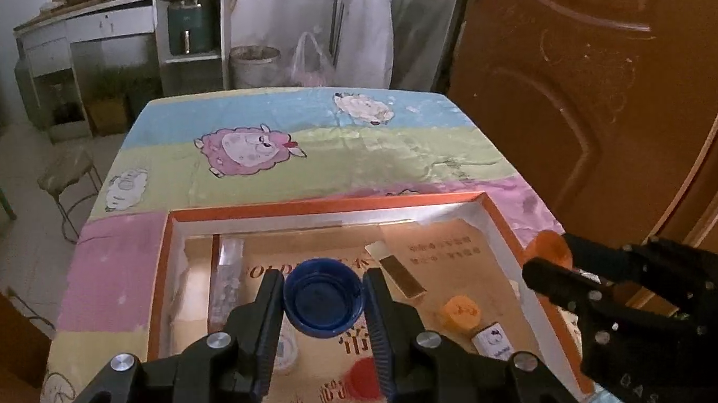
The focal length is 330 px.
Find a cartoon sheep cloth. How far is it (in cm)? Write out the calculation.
Position in the image: (249, 148)
Endpoints: (203, 154), (298, 146)
Size in the image = √((298 − 203)² + (154 − 146)²) = 95 px
True size ≈ 11.6 cm
Distance from the camera = focal length × true size / size in the image = 330 × 11.6 / 95 = 40.3 cm
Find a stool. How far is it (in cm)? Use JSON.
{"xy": [66, 169], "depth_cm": 89.4}
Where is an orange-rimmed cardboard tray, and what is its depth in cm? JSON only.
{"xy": [275, 212], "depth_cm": 26.9}
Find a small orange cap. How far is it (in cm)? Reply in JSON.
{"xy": [459, 311], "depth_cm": 21.7}
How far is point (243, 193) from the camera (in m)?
0.321
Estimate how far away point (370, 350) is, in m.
0.204
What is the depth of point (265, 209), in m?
0.265
